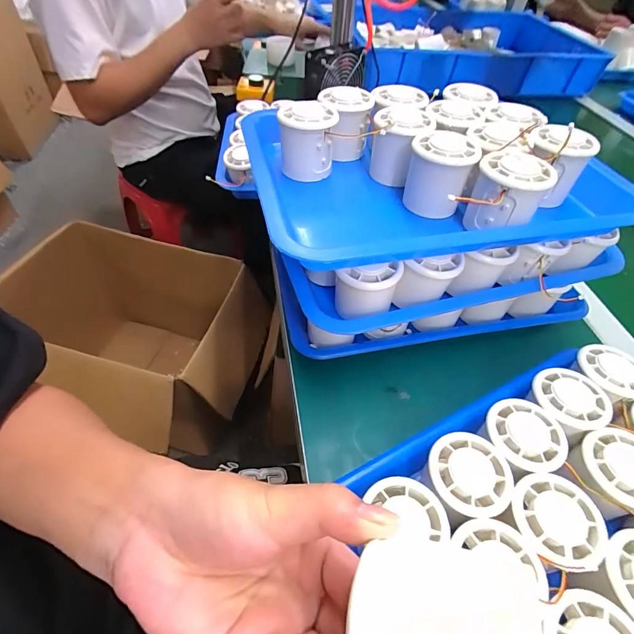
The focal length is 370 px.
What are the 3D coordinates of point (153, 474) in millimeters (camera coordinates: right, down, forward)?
(-89, 86, 202)

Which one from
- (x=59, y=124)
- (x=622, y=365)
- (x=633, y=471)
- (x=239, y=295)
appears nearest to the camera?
(x=633, y=471)

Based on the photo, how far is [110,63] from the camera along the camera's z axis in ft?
2.343

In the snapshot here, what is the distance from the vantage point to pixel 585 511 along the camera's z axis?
24.9 centimetres

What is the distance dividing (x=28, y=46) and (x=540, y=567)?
8.652 ft

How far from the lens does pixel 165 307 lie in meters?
1.089

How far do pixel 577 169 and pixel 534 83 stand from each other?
2.619ft

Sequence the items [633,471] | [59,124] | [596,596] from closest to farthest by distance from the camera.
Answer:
[596,596] → [633,471] → [59,124]

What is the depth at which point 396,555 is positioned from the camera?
0.142 m

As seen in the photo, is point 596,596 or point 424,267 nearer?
point 596,596

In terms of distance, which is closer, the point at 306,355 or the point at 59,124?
the point at 306,355

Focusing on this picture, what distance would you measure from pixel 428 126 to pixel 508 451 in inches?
11.23

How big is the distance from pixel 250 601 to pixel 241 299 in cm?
87.1

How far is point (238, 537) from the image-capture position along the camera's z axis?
160 mm

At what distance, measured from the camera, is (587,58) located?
0.894 meters

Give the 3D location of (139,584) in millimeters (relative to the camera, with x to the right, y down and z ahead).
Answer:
(-79, 119, 165)

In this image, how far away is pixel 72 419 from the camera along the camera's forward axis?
26.7cm

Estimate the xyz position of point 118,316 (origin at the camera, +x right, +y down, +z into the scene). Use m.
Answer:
(-0.596, -0.001, 1.114)

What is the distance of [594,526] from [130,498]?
28.5cm

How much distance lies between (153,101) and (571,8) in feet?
5.490

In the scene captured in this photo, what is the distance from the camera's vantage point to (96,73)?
0.702 metres

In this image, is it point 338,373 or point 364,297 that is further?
point 338,373

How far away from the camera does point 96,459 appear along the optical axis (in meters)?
0.224
